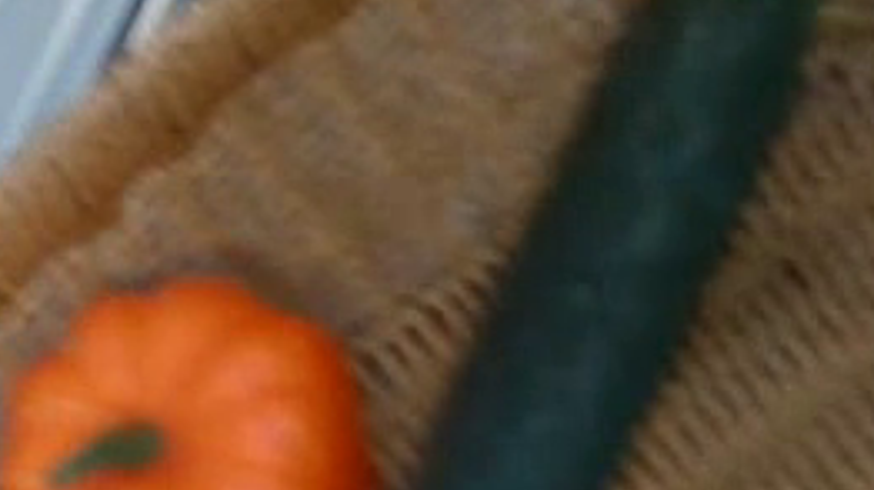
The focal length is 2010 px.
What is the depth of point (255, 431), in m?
0.402
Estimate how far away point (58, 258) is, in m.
0.431
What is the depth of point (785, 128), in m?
0.426
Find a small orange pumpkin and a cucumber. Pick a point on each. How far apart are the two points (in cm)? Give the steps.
Small orange pumpkin: pixel (188, 461), depth ≈ 40.0 cm
Cucumber: pixel (685, 115), depth ≈ 39.5 cm
Gap in the image plane ≈ 11.9 cm
Depth gap = 40.0 - 39.5 = 0.5 cm
Total distance = √(gap in the image plane² + depth gap²) = √(11.9² + 0.5²) = 11.9 cm
